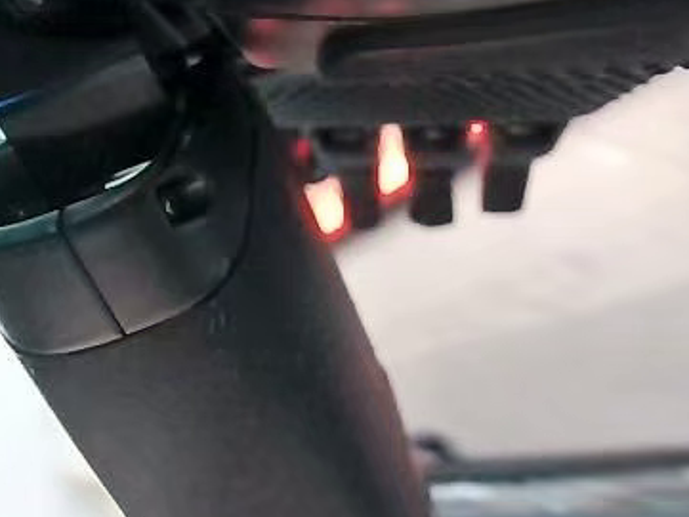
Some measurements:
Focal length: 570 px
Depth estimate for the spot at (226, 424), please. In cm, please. 6.1 cm.
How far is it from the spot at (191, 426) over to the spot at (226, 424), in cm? 0.4 cm.
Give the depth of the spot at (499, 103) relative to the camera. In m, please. 0.070 m.
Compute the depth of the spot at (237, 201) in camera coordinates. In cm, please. 5.7 cm.
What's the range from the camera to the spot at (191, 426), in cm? 6.1 cm.
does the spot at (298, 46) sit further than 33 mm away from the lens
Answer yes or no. Yes.
